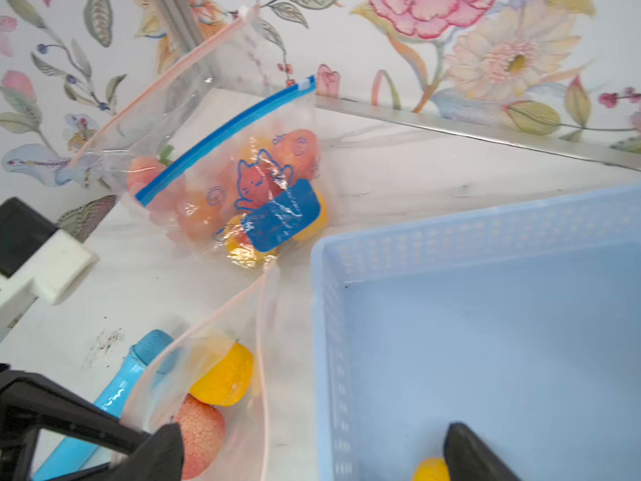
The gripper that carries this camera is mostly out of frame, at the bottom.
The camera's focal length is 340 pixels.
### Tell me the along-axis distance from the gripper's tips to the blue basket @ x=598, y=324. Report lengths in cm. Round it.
About 19 cm.

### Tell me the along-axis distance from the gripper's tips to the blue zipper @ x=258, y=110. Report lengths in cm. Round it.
About 34 cm.

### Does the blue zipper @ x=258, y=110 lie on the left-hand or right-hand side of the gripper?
Left.

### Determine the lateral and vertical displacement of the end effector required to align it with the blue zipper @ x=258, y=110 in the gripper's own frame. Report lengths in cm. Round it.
6 cm left / 5 cm up.

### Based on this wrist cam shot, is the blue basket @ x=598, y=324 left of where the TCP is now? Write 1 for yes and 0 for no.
0

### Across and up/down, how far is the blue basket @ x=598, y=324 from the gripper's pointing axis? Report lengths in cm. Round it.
26 cm right / 11 cm down.

